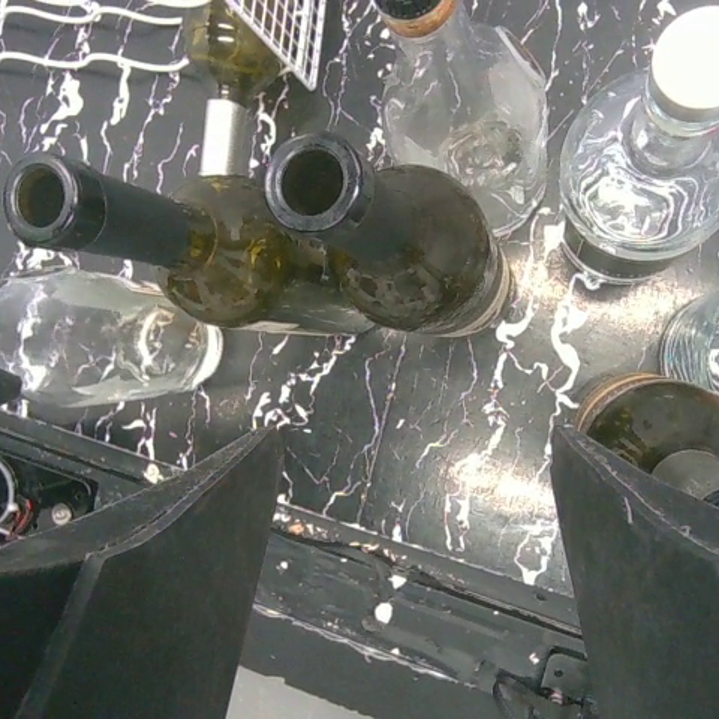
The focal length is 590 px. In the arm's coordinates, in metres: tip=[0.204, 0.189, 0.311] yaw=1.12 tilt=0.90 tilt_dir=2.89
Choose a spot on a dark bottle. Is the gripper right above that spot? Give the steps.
Dark bottle: at (417, 261)
Where the gripper would land: (512, 397)
Offset right in the picture ≈ -0.022 m
Offset up in the picture ≈ 0.063 m
Picture right, in the arm's axes = (cos(yaw), sin(yaw)) = (cos(1.12), sin(1.12)) = (0.436, 0.900)
Picture up, in the arm's axes = (-sin(yaw), cos(yaw)) = (-0.900, 0.436)
Move = offset right · picture right + offset up · picture up = -0.022 · (0.436, 0.900) + 0.063 · (-0.900, 0.436) = (-0.066, 0.008) m
Goal = tip + move = (0.204, 0.189) + (-0.066, 0.008) = (0.138, 0.197) m
Length of the move = √((-0.066)² + 0.008²) = 0.066 m
Lined up (within 0.02 m)? 0.066 ≥ 0.02, so no
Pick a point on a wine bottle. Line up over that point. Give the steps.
Wine bottle: at (234, 270)
Where the gripper would land: (512, 397)
Offset right in the picture ≈ -0.106 m
Offset up in the picture ≈ 0.063 m
Picture right, in the arm's axes = (cos(yaw), sin(yaw)) = (cos(1.12), sin(1.12)) = (0.436, 0.900)
Picture up, in the arm's axes = (-sin(yaw), cos(yaw)) = (-0.900, 0.436)
Move = offset right · picture right + offset up · picture up = -0.106 · (0.436, 0.900) + 0.063 · (-0.900, 0.436) = (-0.103, -0.068) m
Goal = tip + move = (0.204, 0.189) + (-0.103, -0.068) = (0.101, 0.121) m
Length of the move = √((-0.103)² + (-0.068)²) = 0.123 m
Lined up before moving (within 0.02 m)? 0.123 ≥ 0.02, so no
